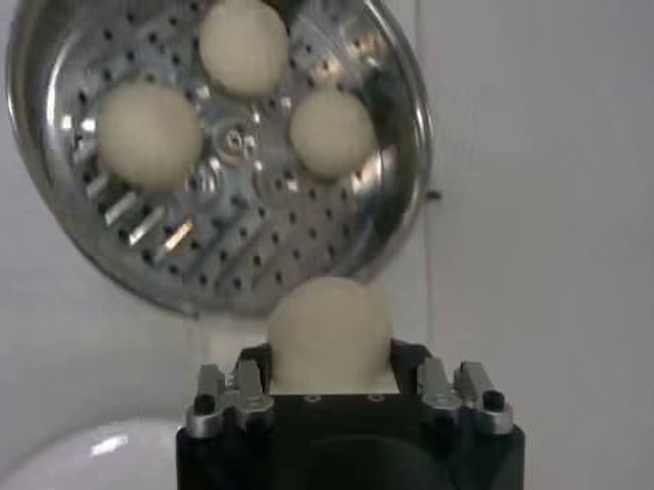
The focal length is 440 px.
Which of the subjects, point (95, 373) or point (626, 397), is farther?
point (626, 397)

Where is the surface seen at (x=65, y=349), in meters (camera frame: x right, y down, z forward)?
(-0.257, 0.103, 0.420)

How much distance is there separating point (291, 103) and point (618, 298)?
634mm

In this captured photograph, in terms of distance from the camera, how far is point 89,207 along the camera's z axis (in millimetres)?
314

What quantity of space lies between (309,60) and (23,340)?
1.249 ft

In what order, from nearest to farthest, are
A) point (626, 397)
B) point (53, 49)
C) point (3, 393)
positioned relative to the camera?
point (53, 49), point (3, 393), point (626, 397)

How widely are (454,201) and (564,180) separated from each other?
8.87 inches

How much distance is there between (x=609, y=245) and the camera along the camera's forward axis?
72.9 centimetres

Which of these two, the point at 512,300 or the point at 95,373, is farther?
the point at 512,300

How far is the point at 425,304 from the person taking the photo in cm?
58.8

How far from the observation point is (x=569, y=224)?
2.318 ft

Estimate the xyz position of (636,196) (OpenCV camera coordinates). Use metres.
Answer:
(0.525, -0.082, 0.757)

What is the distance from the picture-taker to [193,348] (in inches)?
18.39

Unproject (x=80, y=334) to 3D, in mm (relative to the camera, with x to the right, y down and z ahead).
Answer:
(-246, 90, 427)

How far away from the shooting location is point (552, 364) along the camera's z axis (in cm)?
64.9

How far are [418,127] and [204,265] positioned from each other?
0.20 m

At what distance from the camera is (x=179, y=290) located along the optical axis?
0.33m

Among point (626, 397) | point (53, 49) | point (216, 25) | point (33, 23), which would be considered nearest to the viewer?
point (33, 23)

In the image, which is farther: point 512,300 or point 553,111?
point 553,111

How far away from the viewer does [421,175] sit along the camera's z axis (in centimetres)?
34.9

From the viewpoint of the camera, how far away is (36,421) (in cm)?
40.1

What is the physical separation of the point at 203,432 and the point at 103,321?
0.35 m

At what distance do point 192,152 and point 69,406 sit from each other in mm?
286
